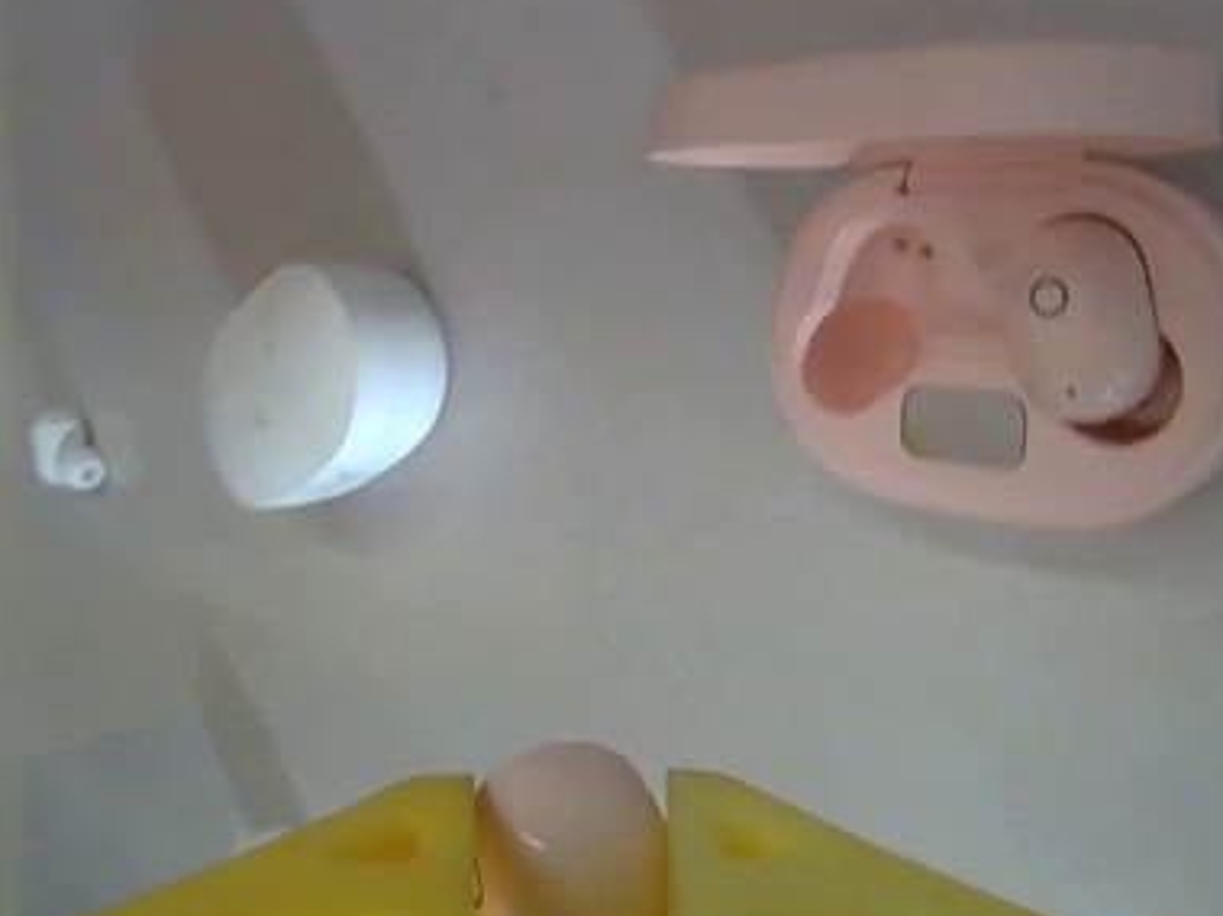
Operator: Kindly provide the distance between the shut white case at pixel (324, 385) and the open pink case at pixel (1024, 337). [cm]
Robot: Looks like 13 centimeters.
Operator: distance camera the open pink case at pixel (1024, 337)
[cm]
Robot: It's 14 centimeters away.
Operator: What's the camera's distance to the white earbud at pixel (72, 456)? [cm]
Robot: Roughly 35 centimeters.
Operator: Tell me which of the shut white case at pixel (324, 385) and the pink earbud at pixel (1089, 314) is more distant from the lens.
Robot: The farther one is the shut white case.
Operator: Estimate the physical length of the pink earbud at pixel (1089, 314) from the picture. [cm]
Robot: About 2 centimeters, I think.
